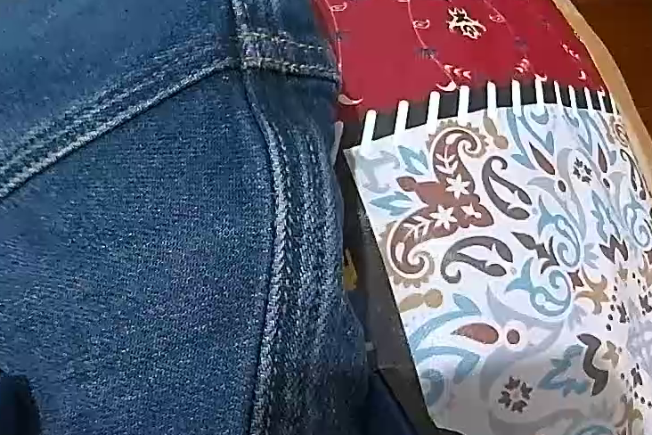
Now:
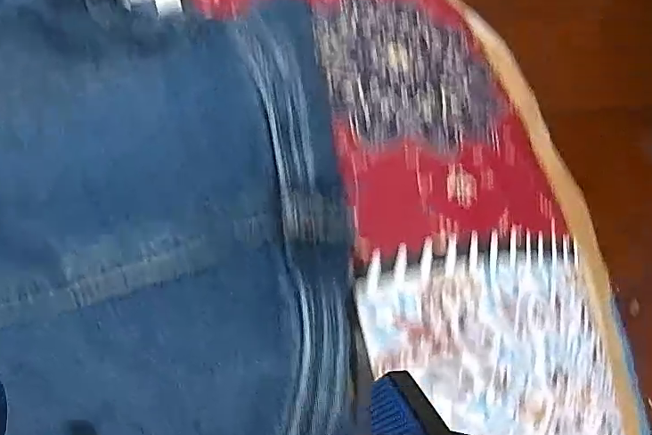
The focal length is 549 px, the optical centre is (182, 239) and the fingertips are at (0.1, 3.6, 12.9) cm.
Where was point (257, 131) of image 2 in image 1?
out of view
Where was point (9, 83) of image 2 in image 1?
out of view
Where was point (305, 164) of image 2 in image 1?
out of view
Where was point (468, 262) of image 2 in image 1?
[487, 111]
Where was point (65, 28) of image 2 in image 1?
out of view
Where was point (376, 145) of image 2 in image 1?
out of view
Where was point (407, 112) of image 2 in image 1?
out of view
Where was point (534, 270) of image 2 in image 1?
[569, 122]
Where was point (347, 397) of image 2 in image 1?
[345, 281]
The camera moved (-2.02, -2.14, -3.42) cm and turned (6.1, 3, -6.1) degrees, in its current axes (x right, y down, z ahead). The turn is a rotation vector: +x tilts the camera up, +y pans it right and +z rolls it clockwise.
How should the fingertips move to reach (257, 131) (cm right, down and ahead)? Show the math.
In image 1: out of view, so can't triangulate
Estimated depth ≈ 18.3 cm
Right of the camera = (x - centre x) · depth / focal length = (257 - 182) · 18.3 / 549 = 2.5 cm
Down from the camera = (y - centre y) · depth / focal length = (131 - 239) · 18.3 / 549 = -3.6 cm
From the fingertips = (right, down, depth) - fingertips = (2.5, -3.6, 18.3) - (0.1, 3.6, 12.9) = (2.4, -7.2, 5.4) cm
Is that point where the fingertips would close? no
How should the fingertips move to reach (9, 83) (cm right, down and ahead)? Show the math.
In image 1: out of view, so can't triangulate
Estimated depth ≈ 24.6 cm
Right of the camera ≈ -8.3 cm
Down from the camera ≈ -7.5 cm
From the fingertips = (right, down, depth) - fingertips = (-8.3, -7.5, 24.6) - (0.1, 3.6, 12.9) = (-8.4, -11.1, 11.7) cm
Is that point where the fingertips would close? no
